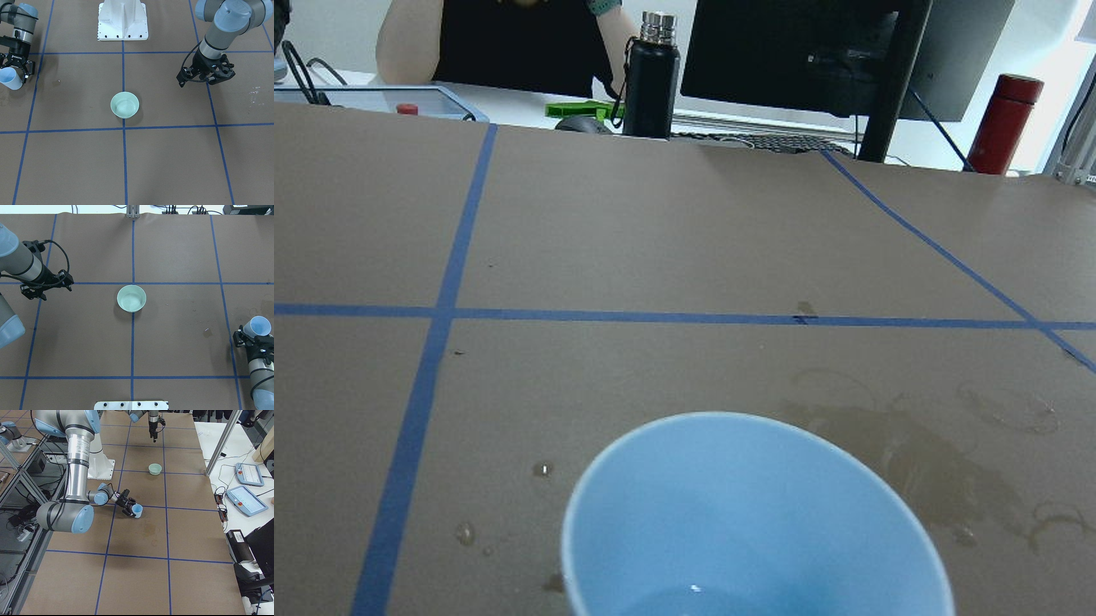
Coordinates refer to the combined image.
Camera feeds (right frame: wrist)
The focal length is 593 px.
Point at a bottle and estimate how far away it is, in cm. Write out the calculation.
Position in the image: (652, 76)
Edges: (625, 75), (678, 76)
Size in the image = sqrt((678 - 625)^2 + (76 - 75)^2) = 53 px
Physical size: about 7.4 cm
Distance = focal length * physical size / size in the image = 593 * 7.4 / 53 = 82.8 cm
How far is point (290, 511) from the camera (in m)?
0.20
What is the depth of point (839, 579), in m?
0.18
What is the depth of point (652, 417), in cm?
27.7
